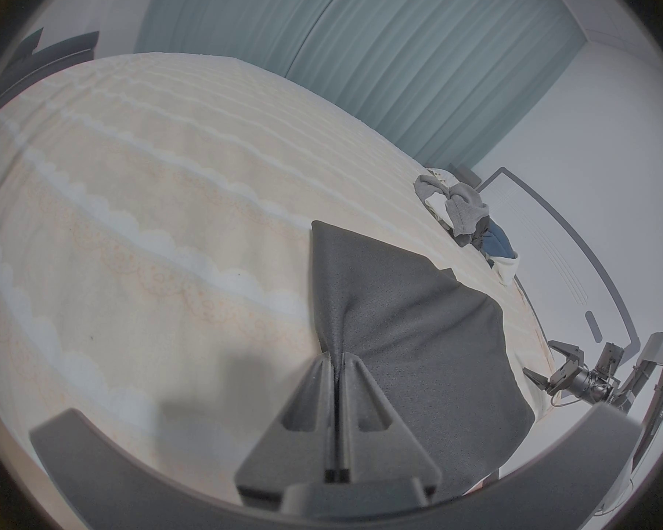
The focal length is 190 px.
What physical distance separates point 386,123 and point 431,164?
0.538 m

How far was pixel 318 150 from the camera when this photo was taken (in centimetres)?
27.4

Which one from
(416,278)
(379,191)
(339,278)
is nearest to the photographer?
(339,278)

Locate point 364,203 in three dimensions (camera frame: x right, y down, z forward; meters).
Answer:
(0.043, -0.082, 0.243)

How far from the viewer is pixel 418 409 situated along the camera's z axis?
10.3cm

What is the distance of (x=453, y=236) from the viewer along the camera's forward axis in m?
0.422

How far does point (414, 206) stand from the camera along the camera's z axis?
1.232 feet

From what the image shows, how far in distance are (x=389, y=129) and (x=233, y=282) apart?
1633mm

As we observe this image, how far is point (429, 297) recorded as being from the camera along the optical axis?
0.171m

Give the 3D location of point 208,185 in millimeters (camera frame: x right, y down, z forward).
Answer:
(-94, -60, 123)

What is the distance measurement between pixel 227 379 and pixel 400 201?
0.359 metres

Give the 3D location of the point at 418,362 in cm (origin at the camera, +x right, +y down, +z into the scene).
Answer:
(6.5, 7.3, 12.6)

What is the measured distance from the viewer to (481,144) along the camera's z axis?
1.178m

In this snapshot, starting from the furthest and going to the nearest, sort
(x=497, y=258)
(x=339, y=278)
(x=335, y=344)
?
(x=497, y=258) > (x=339, y=278) > (x=335, y=344)

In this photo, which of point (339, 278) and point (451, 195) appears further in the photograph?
point (451, 195)

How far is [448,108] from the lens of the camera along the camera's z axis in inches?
40.74

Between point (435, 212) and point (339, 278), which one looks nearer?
point (339, 278)

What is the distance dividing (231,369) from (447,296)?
0.209 m

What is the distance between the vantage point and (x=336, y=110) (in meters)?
0.739

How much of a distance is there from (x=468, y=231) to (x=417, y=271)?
1.108 ft

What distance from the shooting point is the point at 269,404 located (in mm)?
73

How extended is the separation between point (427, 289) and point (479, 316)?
0.412 ft
